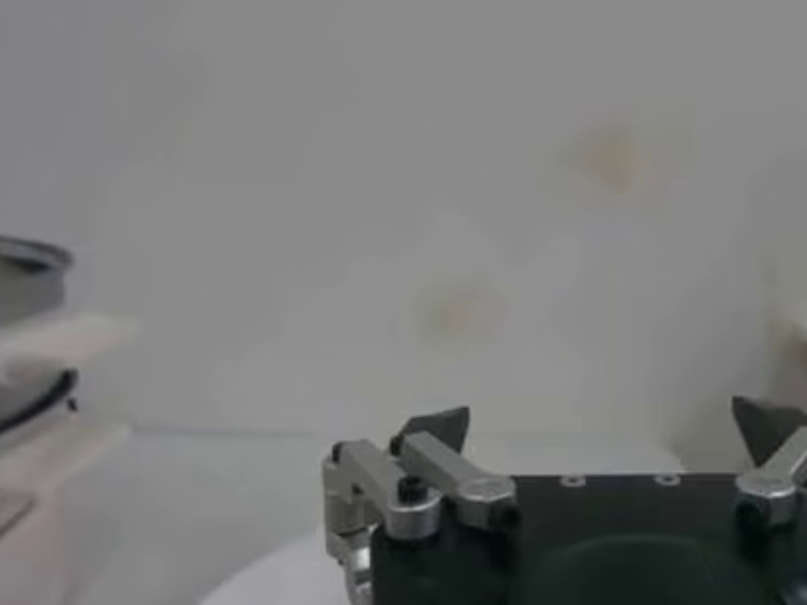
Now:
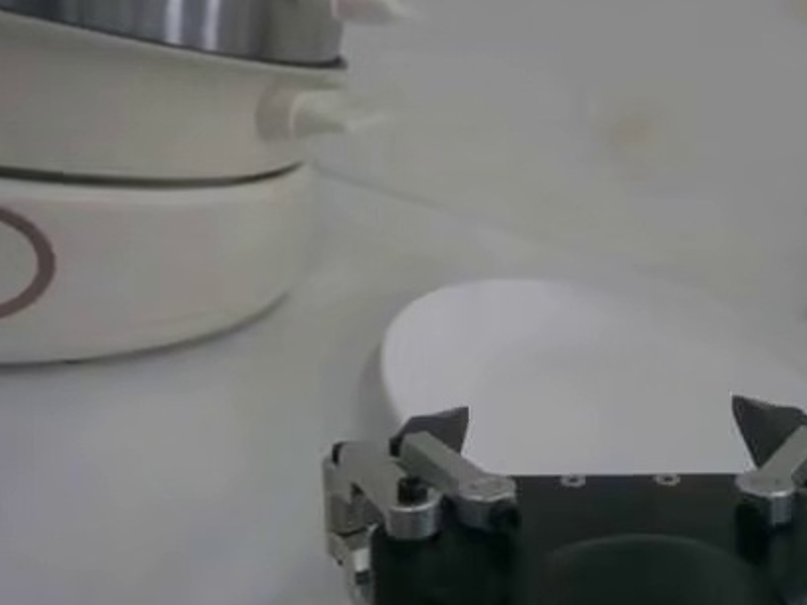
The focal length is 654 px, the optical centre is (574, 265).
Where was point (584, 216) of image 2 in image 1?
[420, 406]
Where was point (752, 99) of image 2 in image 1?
[554, 259]
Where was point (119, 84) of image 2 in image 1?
out of view
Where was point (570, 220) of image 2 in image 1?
[407, 413]
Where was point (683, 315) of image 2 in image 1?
hidden
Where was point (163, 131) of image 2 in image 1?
out of view
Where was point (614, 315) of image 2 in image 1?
hidden
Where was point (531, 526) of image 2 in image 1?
on the gripper
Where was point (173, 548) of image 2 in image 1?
out of view
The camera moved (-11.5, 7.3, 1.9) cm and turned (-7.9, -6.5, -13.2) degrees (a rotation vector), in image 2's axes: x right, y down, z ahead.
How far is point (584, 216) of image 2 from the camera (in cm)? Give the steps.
Same point in image 1: (420, 406)
Lens distortion: small
With the camera's turn undone = (420, 406) rotated by (7.9, 6.5, 13.2) degrees = (481, 284)
Parallax in x = 481 − 584 = -103 px
Pixels from centre = 481 − 574 = -93 px
Depth = (focal length × move right − pixels from centre × move ahead) / parallax = (654 × (-11.5) − (-93) × 1.9) / (-103) = (-7521 − (-176.7)) / (-103) = -7344.3 / (-103) = 71.3 cm
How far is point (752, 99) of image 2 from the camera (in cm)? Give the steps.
Same point in image 1: (554, 259)
Lens distortion: small
With the camera's turn undone = (554, 259) rotated by (7.9, 6.5, 13.2) degrees = (640, 173)
Parallax in x = 640 − 752 = -112 px
Pixels from centre = 640 − 574 = 66 px
Depth = (focal length × move right − pixels from centre × move ahead) / parallax = (654 × (-11.5) − 66 × 1.9) / (-112) = (-7521 − 125.4) / (-112) = -7646.4 / (-112) = 68.3 cm
